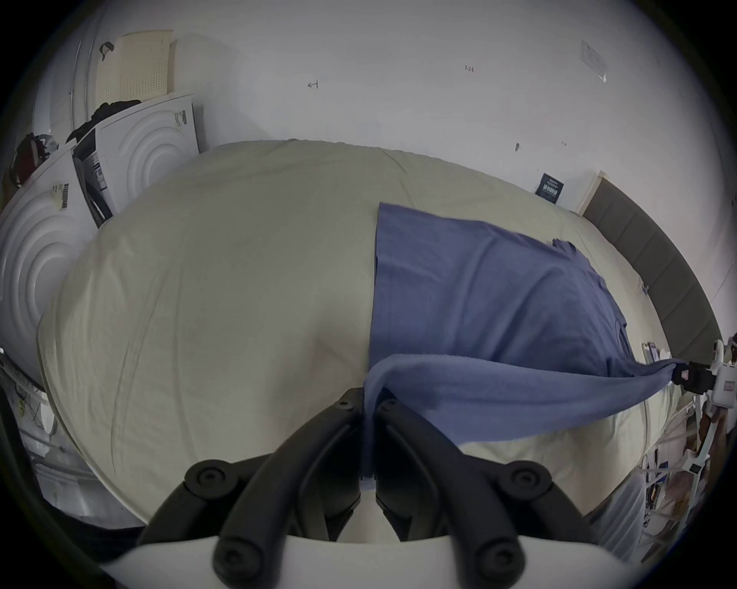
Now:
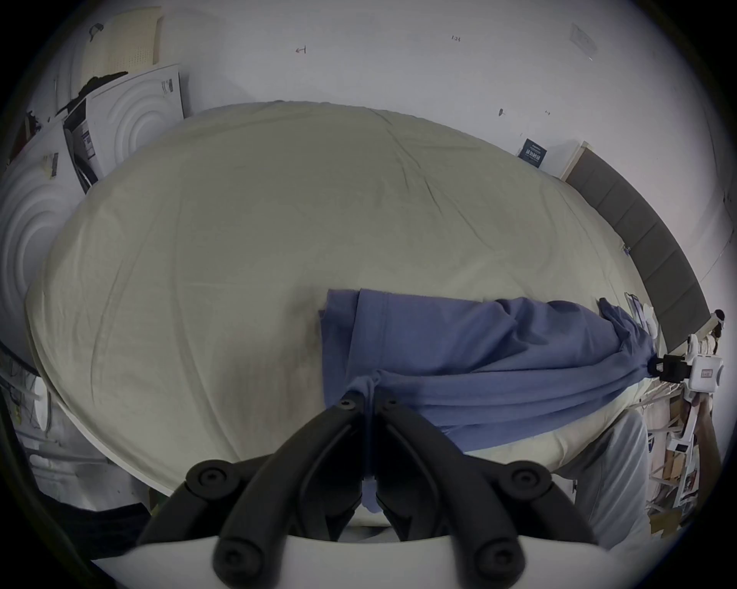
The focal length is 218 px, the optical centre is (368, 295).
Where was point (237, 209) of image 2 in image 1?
[234, 310]
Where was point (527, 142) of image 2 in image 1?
[544, 176]
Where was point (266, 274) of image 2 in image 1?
[265, 402]
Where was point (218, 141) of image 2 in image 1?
[222, 198]
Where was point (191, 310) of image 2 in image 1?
[198, 426]
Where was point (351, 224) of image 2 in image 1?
[351, 341]
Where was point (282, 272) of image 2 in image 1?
[280, 401]
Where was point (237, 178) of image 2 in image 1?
[235, 262]
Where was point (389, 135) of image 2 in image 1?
[402, 192]
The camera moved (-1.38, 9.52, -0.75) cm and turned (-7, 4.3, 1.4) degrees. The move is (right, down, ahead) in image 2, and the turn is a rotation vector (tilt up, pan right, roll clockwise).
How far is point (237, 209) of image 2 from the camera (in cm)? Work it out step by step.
Same point in image 1: (234, 310)
Lens distortion: too large to triangulate
Depth by eye ≈ 21.1 cm
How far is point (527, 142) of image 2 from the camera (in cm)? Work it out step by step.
Same point in image 1: (544, 176)
Lens distortion: too large to triangulate
Depth by eye ≈ 79.7 cm
